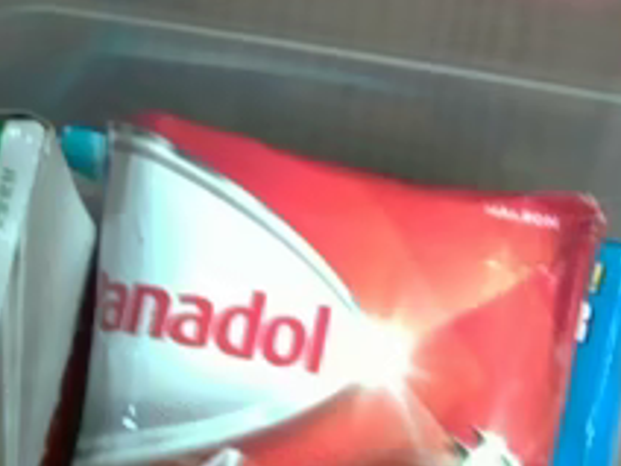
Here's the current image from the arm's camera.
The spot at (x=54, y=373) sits 122 millimeters from the camera.
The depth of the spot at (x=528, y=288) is 127 millimeters.
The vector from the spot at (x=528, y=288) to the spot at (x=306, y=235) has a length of 29 millimeters.
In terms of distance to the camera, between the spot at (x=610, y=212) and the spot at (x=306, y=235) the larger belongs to the spot at (x=610, y=212).
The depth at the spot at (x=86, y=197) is 124 millimeters.
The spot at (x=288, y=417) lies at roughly 118 millimeters from the camera.
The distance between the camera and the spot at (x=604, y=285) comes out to 141 millimeters.
